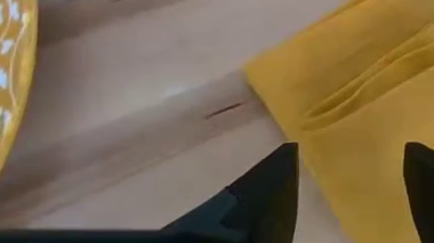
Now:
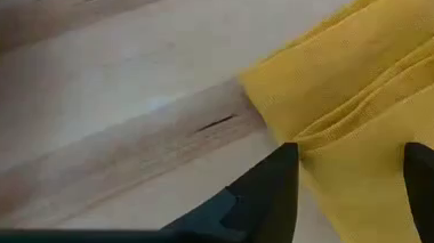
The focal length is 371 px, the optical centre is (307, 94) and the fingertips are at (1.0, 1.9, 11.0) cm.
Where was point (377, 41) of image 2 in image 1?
[367, 36]
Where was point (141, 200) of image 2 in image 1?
[156, 178]
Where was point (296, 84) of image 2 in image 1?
[295, 75]
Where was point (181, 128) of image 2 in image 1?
[193, 113]
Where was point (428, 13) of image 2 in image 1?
[412, 12]
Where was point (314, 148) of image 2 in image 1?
[315, 130]
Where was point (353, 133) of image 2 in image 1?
[346, 118]
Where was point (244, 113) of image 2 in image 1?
[250, 100]
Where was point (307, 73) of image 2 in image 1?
[306, 63]
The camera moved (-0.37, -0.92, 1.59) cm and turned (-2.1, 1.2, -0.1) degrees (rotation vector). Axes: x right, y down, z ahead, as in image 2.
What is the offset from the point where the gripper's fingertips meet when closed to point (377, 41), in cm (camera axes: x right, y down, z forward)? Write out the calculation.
In image 1: (367, 36)
Lens distortion: small
Corrected for the turn = (367, 36) rotated by (2.1, -1.2, 0.1) degrees = (360, 22)
Parallax in y = 22 - 41 = -19 px
Pixels from centre = 22 - 94 = -72 px
Depth = (focal length * move down - pixels from centre * move ahead) / parallax = (371 * (-0.92) - (-72) * 1.59) / (-19) = (-341.32 - (-114.48)) / (-19) = -226.84 / (-19) = 11.9 cm
Right of the camera = (x - centre x) * depth / focal length = (377 - 307) * 11.9 / 371 = 2.2 cm
Down from the camera = (y - centre y) * depth / focal length = (41 - 94) * 11.9 / 371 = -1.7 cm
Offset = (right, down, depth) - fingertips = (2.2, -1.7, 11.9) - (1.0, 1.9, 11.0) = (1.2, -3.6, 0.9) cm
Between the fingers? no
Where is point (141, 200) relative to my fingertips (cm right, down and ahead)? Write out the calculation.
In image 1: (156, 178)
Lens distortion: small
Corrected for the turn = (156, 178) rotated by (2.1, -1.2, 0.1) degrees = (148, 164)
Parallax in y = 164 - 200 = -36 px
Pixels from centre = 164 - 94 = 70 px
Depth = (focal length * move down - pixels from centre * move ahead) / parallax = (371 * (-0.92) - 70 * 1.59) / (-36) = (-341.32 - 111.3) / (-36) = -452.62 / (-36) = 12.6 cm
Right of the camera = (x - centre x) * depth / focal length = (141 - 307) * 12.6 / 371 = -5.6 cm
Down from the camera = (y - centre y) * depth / focal length = (200 - 94) * 12.6 / 371 = 3.6 cm
Offset = (right, down, depth) - fingertips = (-5.6, 3.6, 12.6) - (1.0, 1.9, 11.0) = (-6.6, 1.7, 1.6) cm
Between the fingers? no
